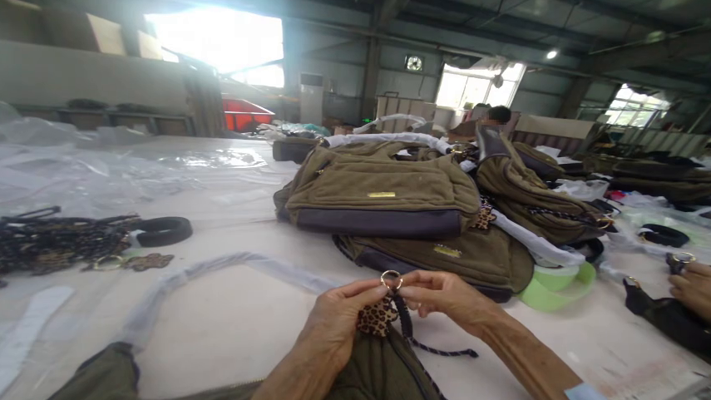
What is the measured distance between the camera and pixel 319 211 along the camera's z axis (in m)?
0.423

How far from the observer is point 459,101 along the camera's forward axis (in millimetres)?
7495

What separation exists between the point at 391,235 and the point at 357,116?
8.283 m

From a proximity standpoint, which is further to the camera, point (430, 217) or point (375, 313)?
point (430, 217)

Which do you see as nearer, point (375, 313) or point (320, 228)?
point (375, 313)

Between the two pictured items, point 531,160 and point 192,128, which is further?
point 192,128

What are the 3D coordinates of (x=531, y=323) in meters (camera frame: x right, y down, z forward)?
(0.267, 0.248, 0.364)

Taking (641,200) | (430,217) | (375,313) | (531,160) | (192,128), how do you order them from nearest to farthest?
(375,313) < (430,217) < (641,200) < (531,160) < (192,128)

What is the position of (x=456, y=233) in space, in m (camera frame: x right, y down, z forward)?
(0.152, 0.066, 0.376)

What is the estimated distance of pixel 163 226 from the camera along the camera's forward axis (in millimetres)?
548

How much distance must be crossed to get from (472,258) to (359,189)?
0.795 feet

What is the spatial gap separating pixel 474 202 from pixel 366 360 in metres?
0.305

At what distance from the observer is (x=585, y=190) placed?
941mm

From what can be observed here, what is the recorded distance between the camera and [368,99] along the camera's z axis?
6.718 meters

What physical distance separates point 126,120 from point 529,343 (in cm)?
274.1

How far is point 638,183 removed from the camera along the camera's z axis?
0.992 meters

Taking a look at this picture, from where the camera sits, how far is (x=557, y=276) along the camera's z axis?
0.423 m

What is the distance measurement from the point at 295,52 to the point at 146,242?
6.918 m

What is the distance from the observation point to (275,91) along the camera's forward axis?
281.94 inches

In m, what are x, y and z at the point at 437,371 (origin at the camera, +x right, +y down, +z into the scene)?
(0.095, 0.262, 0.289)

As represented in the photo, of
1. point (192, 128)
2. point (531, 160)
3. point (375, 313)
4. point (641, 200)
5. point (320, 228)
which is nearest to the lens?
point (375, 313)

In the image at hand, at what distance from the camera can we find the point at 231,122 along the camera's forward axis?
5.214 meters

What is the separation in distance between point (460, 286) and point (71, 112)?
2.745m
